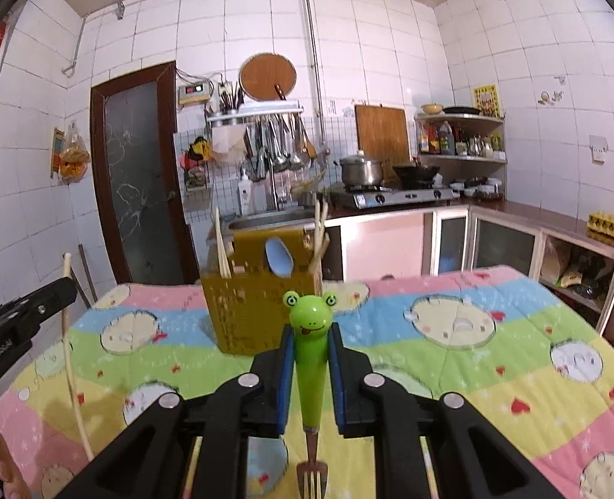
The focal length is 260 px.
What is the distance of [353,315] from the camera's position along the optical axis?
42.6 centimetres

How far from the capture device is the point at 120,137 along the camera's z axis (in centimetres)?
127.7

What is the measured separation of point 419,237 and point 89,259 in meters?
2.208

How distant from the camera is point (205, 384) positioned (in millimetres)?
294

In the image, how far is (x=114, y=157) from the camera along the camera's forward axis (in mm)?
1303

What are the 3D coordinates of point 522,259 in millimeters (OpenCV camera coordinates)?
(1190, 40, 1086)

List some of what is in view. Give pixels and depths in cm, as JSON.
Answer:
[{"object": "spoon", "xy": [279, 256], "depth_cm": 37.1}, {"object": "caddy", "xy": [262, 310], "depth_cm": 32.2}, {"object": "frog fork", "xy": [311, 344], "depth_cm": 10.4}, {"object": "quilt", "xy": [500, 336], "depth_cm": 29.4}]

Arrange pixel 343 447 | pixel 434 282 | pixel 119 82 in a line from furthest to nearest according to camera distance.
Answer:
pixel 119 82, pixel 434 282, pixel 343 447

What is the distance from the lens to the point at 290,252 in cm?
37.2

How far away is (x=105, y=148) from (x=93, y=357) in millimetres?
1593

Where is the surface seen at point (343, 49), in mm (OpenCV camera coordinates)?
(264, -1469, 1494)

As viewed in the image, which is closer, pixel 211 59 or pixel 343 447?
pixel 343 447

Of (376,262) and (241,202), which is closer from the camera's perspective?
(376,262)

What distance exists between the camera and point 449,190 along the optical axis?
4.750 feet

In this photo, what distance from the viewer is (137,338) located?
1.269 ft

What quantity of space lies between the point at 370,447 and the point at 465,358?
177 mm

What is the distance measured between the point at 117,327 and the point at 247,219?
104.2 centimetres

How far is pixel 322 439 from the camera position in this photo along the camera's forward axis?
0.210m
